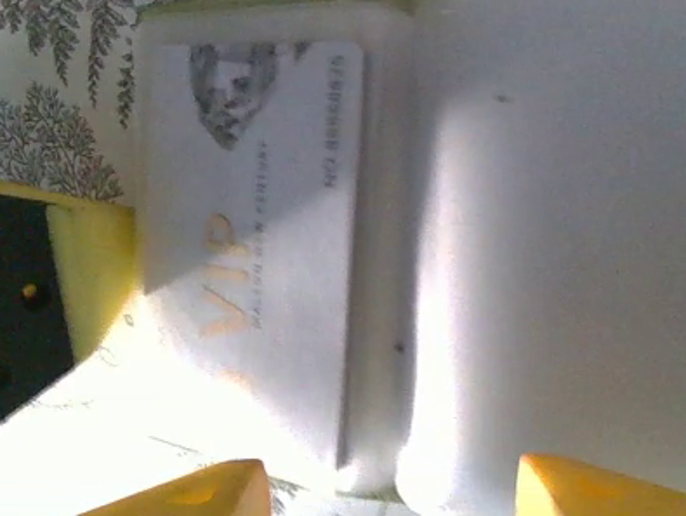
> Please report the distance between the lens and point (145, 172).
0.160 metres
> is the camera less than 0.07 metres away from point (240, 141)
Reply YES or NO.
NO
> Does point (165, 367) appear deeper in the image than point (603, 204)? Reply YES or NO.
YES
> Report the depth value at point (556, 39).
0.109 metres
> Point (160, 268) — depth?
0.159 metres
